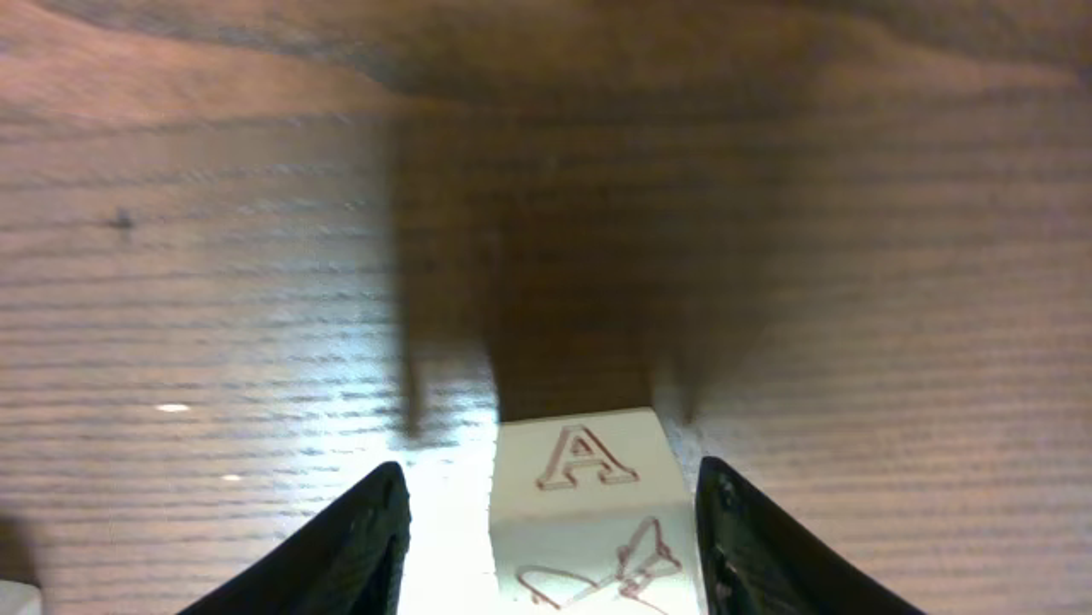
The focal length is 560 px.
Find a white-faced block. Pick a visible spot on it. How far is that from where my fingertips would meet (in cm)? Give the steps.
Where the fingertips would meet: at (539, 508), depth ~ 9.5 cm
White-faced block: at (592, 537), depth ~ 8.0 cm
Ahead = object depth - fingertip depth = 8.0 - 9.5 = -1.5 cm
Right of the fingertips ~ 0.8 cm
Down from the fingertips ~ -0.1 cm
Straight-line distance = sqrt(ahead**2 + right**2 + down**2) = sqrt((-1.5)**2 + 0.8**2 + (-0.1)**2) = 1.7 cm
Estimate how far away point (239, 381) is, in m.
0.105
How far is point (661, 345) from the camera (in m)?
0.104
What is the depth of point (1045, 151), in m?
0.095
